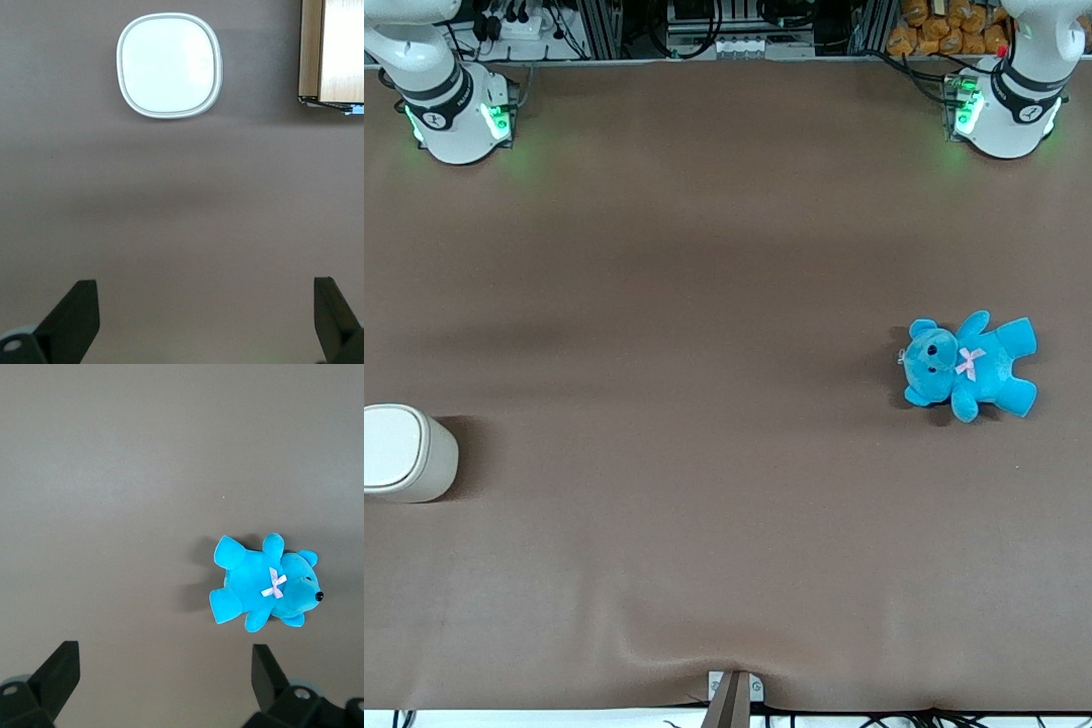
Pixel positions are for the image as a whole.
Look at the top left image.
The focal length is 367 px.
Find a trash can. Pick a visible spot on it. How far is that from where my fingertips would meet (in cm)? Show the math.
Where the fingertips would meet: at (209, 274), depth ≈ 15.5 cm
Trash can: at (170, 65), depth ≈ 46.1 cm
Forward = object depth − fingertip depth = 46.1 − 15.5 = 30.6 cm
Right of the fingertips ≈ -6.9 cm
Down from the fingertips ≈ -15.9 cm
Distance = √(forward² + right² + down²) = √(30.6² + (-6.9)² + (-15.9)²) = 35.2 cm
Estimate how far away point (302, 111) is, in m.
0.596
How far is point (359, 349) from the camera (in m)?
0.090
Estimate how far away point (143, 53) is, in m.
0.459
